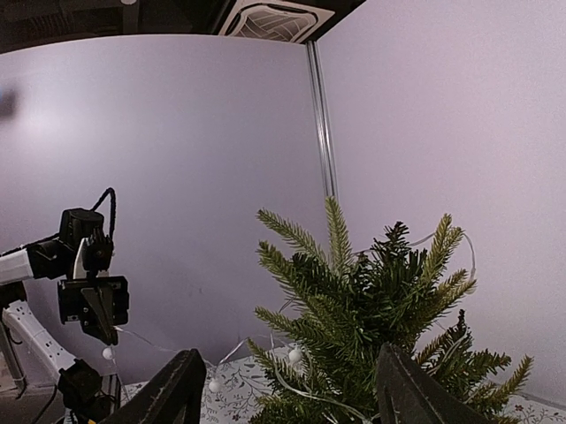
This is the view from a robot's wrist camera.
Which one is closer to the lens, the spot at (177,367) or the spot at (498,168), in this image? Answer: spot at (177,367)
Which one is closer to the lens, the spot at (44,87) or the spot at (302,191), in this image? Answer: spot at (44,87)
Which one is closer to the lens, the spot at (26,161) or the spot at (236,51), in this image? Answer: spot at (26,161)
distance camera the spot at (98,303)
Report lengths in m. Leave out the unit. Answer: 0.309
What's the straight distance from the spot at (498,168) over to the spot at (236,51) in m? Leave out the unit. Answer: 0.760
